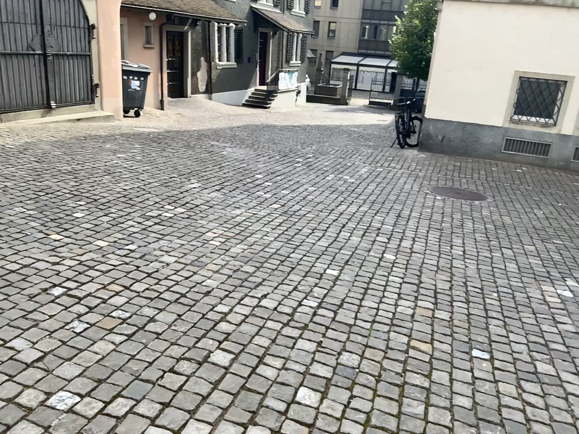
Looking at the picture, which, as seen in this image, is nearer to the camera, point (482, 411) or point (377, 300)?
point (482, 411)

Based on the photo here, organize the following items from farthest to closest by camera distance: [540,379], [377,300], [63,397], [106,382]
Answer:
1. [377,300]
2. [540,379]
3. [106,382]
4. [63,397]

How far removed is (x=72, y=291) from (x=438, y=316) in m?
2.24

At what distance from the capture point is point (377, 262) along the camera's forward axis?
3.90m

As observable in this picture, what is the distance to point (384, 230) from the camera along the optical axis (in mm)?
4758

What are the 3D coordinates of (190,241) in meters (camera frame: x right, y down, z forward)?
(-0.76, 0.20, 3.87)

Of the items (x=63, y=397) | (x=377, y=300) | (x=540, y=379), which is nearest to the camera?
(x=63, y=397)

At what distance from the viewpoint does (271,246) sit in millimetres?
3992

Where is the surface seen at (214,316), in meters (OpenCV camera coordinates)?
(-0.40, 0.56, 2.74)

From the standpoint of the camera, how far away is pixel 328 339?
2646 mm

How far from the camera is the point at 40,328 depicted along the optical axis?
7.95 ft

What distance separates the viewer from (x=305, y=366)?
2379 mm

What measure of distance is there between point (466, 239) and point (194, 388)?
137 inches

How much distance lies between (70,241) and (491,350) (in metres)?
2.92

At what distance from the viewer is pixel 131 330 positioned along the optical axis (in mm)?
2500

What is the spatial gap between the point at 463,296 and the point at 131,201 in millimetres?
3168

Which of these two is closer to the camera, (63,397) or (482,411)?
(63,397)

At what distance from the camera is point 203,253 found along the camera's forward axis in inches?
144

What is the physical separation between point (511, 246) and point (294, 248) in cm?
226

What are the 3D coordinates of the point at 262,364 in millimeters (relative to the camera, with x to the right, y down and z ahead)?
(-109, 713, 2352)

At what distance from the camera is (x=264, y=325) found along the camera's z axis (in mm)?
2707

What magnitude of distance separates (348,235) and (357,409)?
248cm
